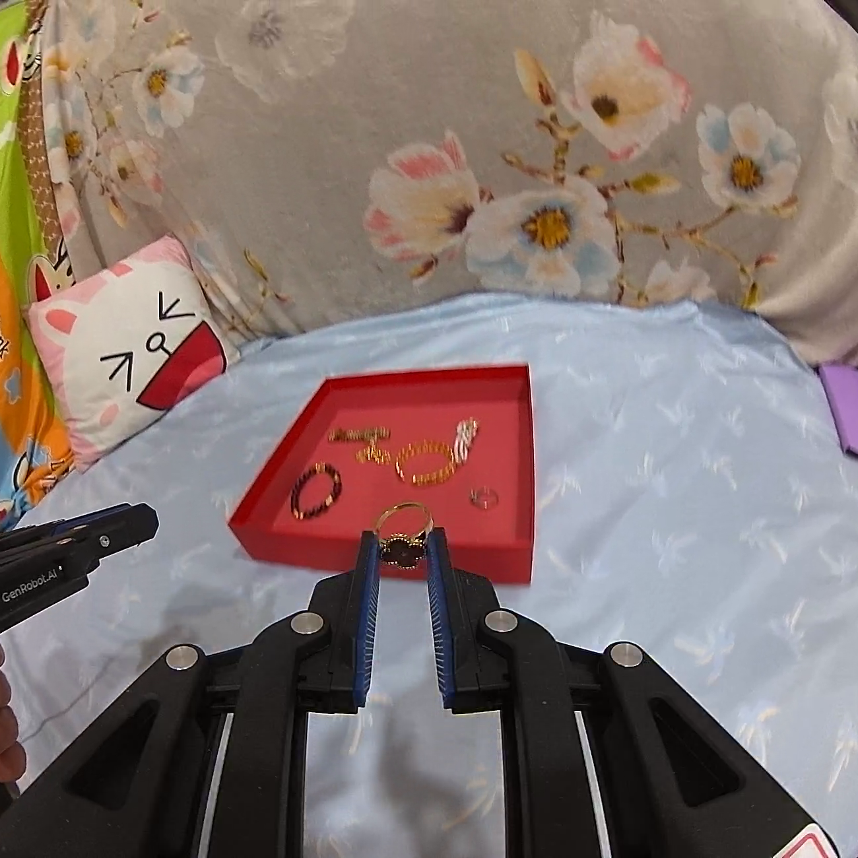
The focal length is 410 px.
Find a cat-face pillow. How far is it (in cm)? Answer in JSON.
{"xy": [129, 340], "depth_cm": 56.5}
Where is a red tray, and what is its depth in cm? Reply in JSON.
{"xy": [426, 403], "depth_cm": 48.2}
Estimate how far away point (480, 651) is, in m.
0.07
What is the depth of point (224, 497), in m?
0.42
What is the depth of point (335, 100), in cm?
39.5
